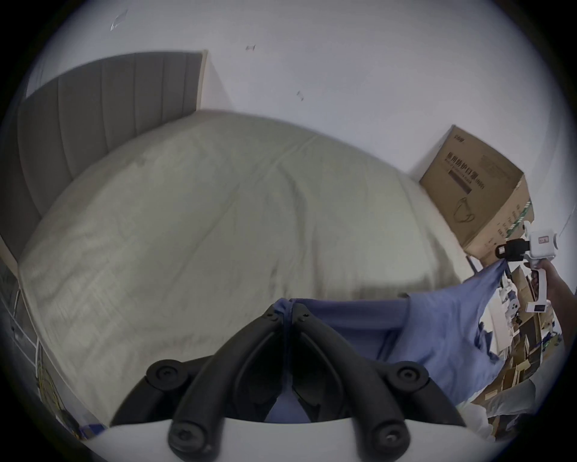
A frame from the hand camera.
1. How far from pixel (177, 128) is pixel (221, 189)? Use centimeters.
48.5 cm
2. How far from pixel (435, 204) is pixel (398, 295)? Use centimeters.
84.6 cm
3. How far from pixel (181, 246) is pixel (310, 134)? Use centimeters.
78.1 cm
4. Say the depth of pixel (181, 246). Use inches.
8.8 in
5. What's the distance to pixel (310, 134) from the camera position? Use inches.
29.8 in
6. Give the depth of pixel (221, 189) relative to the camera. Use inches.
12.8 in
